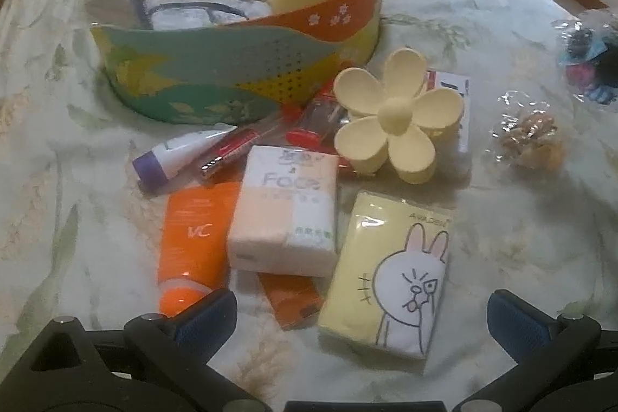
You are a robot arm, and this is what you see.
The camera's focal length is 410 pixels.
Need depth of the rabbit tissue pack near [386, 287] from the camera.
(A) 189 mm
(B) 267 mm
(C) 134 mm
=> (A) 189 mm
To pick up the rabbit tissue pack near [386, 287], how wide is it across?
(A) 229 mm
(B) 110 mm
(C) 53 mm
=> (C) 53 mm
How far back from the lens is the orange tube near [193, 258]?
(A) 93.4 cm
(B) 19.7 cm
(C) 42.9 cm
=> (B) 19.7 cm
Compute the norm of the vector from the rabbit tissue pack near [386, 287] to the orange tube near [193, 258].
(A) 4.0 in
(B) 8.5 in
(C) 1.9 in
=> (A) 4.0 in
